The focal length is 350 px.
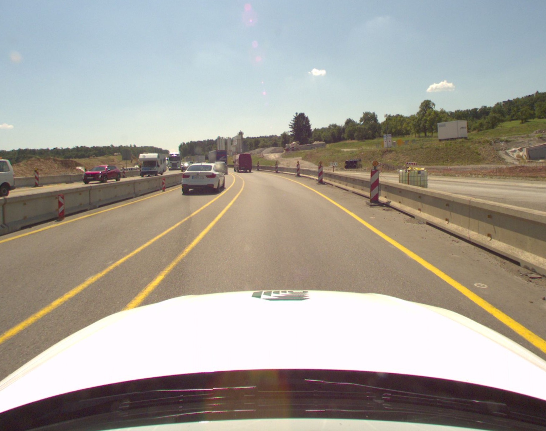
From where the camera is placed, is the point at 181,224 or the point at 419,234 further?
the point at 181,224

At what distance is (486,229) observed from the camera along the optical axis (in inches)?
234

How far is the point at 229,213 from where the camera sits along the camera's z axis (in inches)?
398

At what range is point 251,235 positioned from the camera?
709cm

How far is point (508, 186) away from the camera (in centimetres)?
1916

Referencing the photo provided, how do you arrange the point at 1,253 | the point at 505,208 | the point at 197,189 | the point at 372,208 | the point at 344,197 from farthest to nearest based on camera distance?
the point at 197,189 → the point at 344,197 → the point at 372,208 → the point at 1,253 → the point at 505,208

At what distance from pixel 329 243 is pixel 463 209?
2.69 meters

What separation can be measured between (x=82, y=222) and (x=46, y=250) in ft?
9.64

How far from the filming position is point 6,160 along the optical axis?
17.8 m

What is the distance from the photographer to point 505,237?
543cm

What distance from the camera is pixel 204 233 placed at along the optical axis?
7.46 m

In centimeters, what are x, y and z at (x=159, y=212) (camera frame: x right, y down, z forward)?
(-346, -11, 1066)

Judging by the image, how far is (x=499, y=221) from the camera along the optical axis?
552 centimetres

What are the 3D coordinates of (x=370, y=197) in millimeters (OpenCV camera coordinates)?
(3228, -597, 11406)

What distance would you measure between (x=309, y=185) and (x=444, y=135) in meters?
47.2

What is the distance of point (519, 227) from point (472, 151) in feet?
176

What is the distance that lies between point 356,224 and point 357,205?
3.53m

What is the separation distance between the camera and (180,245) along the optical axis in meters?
6.37

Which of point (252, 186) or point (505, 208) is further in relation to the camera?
point (252, 186)

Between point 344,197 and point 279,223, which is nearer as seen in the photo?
point 279,223

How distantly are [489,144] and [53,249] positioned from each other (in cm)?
6022

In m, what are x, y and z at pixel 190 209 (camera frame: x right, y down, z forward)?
(-2.59, -0.20, 11.00)

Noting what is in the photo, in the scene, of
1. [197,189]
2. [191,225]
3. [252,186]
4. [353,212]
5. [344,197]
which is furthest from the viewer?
[252,186]
